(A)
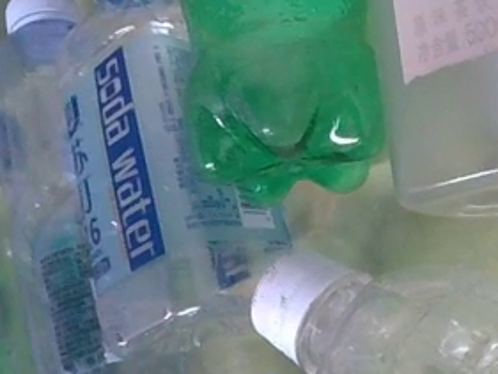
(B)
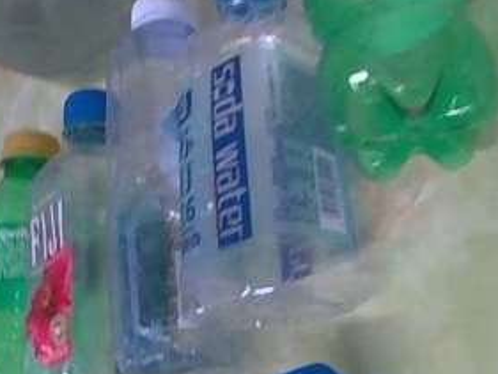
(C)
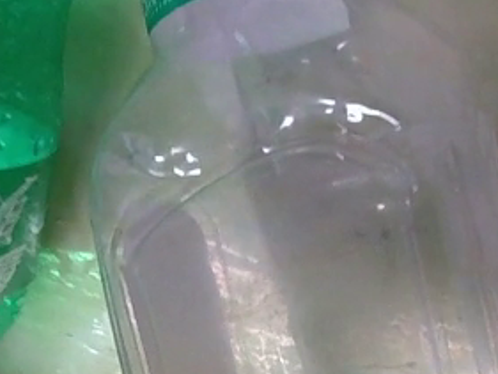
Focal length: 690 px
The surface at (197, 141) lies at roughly 10.1 cm from the camera.
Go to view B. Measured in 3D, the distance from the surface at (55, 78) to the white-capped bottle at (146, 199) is 19.4 cm.
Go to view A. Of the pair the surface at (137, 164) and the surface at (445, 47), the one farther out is the surface at (137, 164).
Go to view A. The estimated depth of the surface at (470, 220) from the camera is 20.5 cm.
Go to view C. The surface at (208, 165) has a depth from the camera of 10.1 cm.
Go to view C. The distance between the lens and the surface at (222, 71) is 9.8 cm.
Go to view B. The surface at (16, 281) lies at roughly 35.9 cm from the camera.
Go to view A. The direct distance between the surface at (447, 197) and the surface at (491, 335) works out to 3.3 cm.
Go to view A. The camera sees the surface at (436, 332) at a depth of 15.8 cm.
